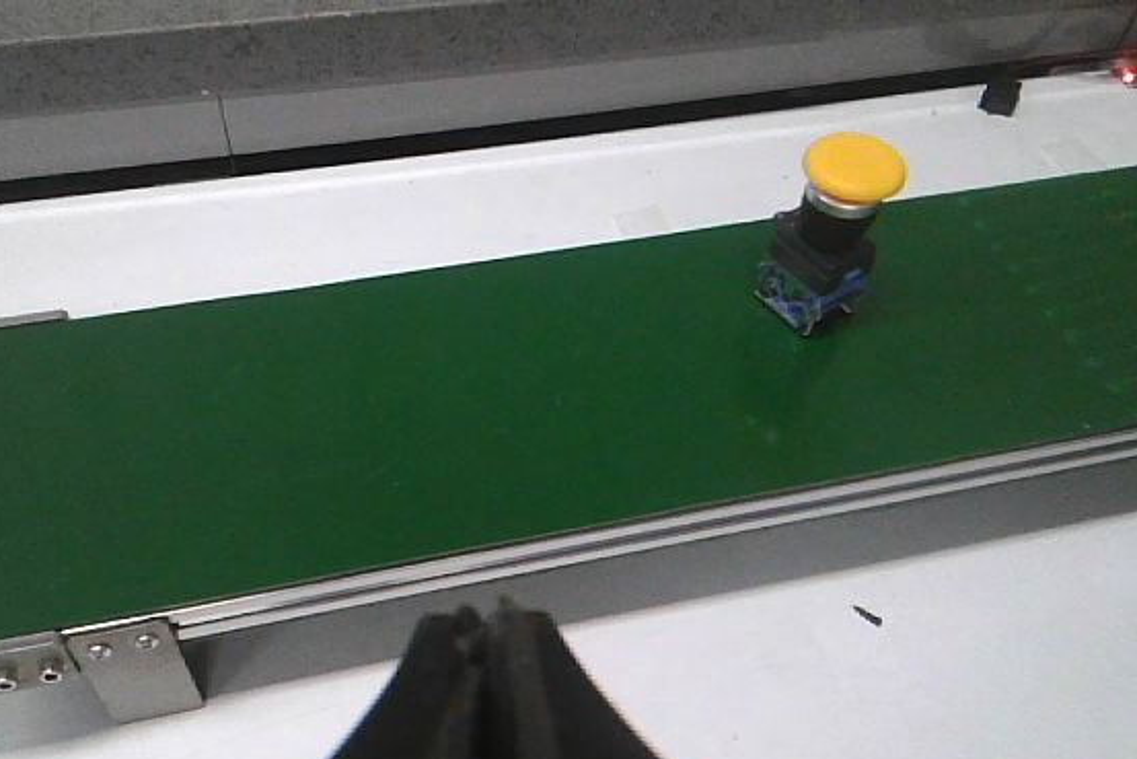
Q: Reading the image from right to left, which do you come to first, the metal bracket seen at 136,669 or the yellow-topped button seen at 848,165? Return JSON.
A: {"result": "the yellow-topped button"}
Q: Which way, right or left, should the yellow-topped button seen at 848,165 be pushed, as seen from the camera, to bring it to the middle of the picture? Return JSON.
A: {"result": "left"}
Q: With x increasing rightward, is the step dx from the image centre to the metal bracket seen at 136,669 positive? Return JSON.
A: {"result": "no"}
